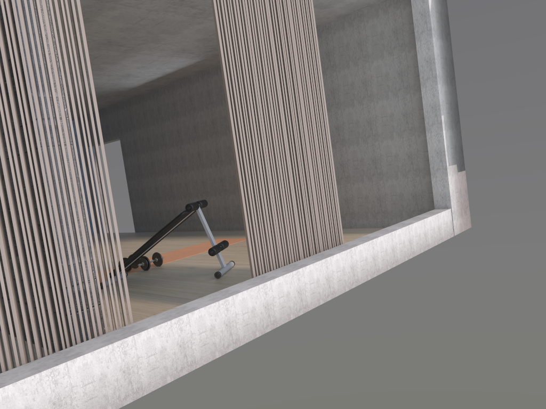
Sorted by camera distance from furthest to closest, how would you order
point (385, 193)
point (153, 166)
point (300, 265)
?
point (153, 166)
point (385, 193)
point (300, 265)

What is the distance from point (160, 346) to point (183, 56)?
213 inches

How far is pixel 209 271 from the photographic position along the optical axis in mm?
4934

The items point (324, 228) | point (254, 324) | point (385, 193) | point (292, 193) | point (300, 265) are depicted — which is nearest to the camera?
point (254, 324)

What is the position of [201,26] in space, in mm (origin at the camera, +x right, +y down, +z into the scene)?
(-851, -2132, 5654)

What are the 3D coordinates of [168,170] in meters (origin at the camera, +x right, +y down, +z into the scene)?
(-2.01, -0.66, 9.13)

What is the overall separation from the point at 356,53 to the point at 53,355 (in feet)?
16.8

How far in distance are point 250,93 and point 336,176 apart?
11.3 ft

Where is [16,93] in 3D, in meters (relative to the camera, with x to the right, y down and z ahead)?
(-1.53, -0.66, 2.83)

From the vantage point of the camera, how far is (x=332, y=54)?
6288 millimetres

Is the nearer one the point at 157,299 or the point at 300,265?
the point at 300,265

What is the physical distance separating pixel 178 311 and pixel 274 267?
94 cm

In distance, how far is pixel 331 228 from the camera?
393 cm

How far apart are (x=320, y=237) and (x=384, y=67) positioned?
299cm

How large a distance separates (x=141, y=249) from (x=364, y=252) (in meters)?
2.23

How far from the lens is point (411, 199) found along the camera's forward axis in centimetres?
585

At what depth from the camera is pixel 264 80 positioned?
342 cm

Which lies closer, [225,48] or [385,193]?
[225,48]

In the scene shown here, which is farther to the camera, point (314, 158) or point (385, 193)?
point (385, 193)

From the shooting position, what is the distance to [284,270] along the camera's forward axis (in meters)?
3.27

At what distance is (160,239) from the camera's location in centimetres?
486

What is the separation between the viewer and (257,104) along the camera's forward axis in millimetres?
3338

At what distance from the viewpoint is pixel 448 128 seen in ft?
17.2
